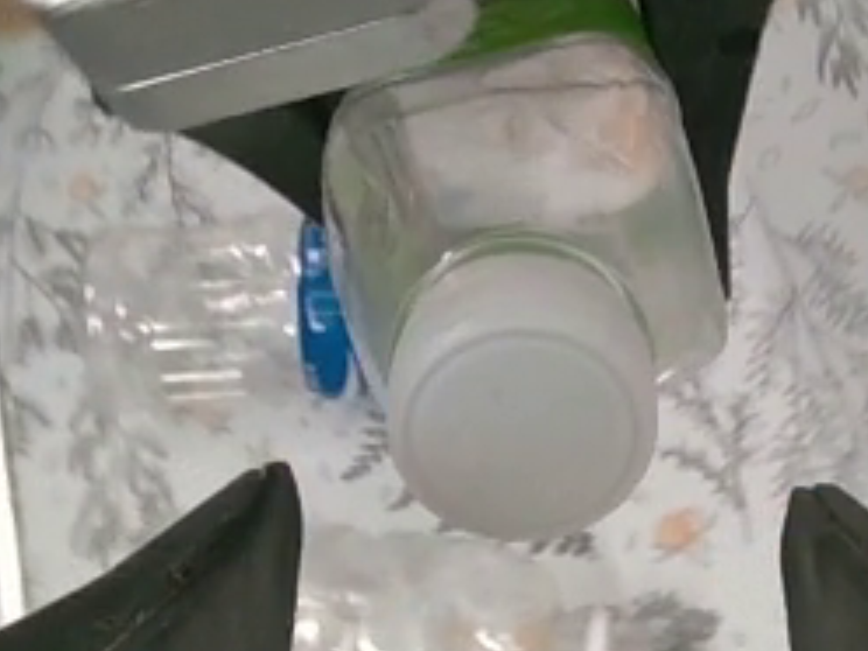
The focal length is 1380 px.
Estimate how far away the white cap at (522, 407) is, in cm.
16.5
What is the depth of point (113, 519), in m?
0.47
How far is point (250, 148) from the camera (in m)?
0.23
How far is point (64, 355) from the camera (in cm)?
49.8
